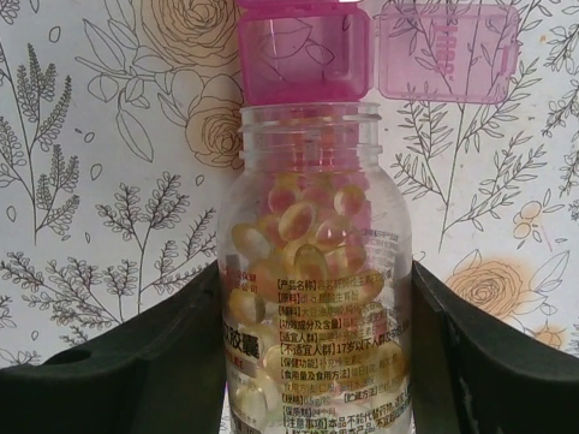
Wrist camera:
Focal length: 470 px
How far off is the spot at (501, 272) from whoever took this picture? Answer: 21.3 centimetres or so.
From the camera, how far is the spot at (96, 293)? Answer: About 20.3 centimetres.
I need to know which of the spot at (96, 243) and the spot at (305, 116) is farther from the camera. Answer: the spot at (96, 243)
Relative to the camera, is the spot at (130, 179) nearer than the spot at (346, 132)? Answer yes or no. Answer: No
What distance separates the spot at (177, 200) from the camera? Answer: Looks like 18.3 centimetres.
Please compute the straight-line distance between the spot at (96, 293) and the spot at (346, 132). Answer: Just about 14.0 centimetres.
